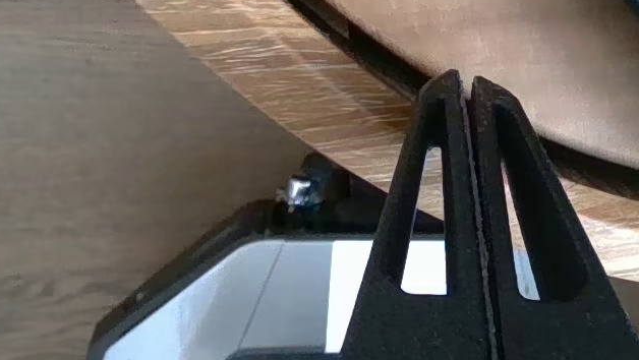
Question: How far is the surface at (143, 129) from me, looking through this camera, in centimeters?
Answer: 78 cm

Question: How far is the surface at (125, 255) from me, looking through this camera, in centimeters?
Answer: 83 cm

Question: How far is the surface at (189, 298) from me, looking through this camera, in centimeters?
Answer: 54 cm

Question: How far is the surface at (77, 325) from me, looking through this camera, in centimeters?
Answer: 87 cm

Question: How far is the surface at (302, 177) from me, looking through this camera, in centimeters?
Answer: 57 cm

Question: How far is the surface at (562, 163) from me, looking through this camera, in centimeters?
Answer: 14 cm

